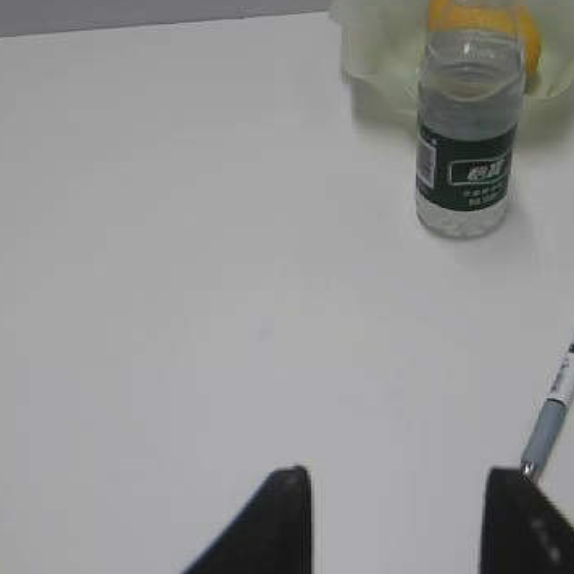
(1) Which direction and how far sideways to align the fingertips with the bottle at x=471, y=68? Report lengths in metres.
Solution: right by 0.045 metres
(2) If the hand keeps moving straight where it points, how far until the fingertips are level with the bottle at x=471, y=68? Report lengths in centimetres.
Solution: 33.7 centimetres
